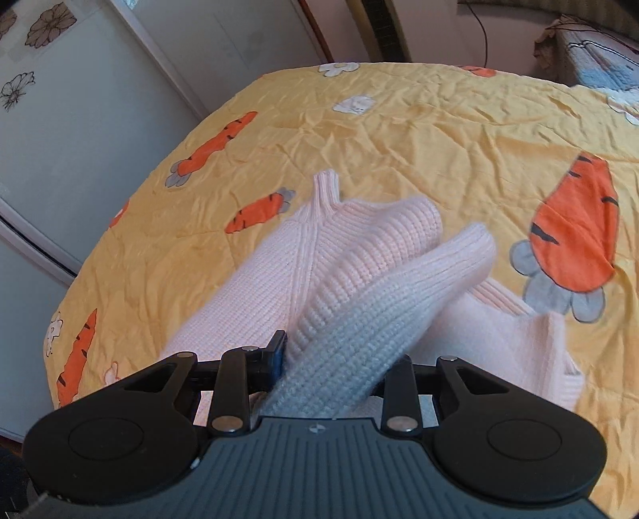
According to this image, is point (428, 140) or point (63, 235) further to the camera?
point (63, 235)

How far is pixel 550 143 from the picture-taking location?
0.227m

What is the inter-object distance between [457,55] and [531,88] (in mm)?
861

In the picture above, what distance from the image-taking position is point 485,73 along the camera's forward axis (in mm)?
347

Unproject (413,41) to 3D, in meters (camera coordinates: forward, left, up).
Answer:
(0.927, -0.415, 0.938)

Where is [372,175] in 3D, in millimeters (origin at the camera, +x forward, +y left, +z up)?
(304, -62, 97)

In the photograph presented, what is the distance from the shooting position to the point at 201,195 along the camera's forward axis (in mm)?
419

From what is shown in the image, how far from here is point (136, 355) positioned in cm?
30.4

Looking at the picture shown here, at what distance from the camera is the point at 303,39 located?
1.108 m

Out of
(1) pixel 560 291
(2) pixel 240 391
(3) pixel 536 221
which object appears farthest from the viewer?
(3) pixel 536 221

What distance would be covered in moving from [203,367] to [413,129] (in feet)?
1.102

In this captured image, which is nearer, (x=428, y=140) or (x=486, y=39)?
(x=428, y=140)

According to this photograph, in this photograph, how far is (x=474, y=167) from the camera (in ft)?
0.846

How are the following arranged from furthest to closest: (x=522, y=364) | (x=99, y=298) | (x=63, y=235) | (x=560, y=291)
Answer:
1. (x=63, y=235)
2. (x=99, y=298)
3. (x=560, y=291)
4. (x=522, y=364)

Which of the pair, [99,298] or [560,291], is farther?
[99,298]

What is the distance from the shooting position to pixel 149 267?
0.379 metres

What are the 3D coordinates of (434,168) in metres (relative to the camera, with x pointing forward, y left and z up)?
(0.276, -0.123, 0.101)

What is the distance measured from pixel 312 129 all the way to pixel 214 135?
0.250 metres

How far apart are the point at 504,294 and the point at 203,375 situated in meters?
0.196

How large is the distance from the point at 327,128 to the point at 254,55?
910mm

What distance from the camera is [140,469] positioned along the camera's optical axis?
1.57 inches

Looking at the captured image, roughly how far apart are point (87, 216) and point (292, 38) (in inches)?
44.21

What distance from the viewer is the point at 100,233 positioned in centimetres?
77.5
